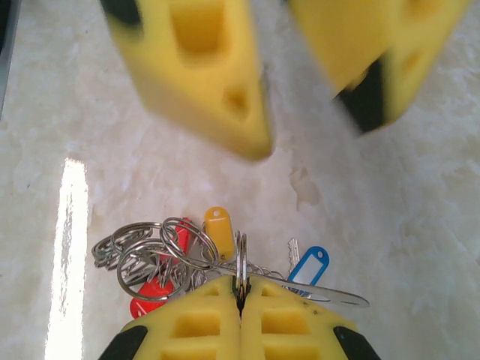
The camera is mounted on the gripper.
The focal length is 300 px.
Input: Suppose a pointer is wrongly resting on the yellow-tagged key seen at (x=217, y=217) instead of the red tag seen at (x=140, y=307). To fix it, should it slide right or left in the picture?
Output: Left.
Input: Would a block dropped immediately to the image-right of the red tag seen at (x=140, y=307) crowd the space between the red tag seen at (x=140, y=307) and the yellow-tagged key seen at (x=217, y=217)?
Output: Yes.
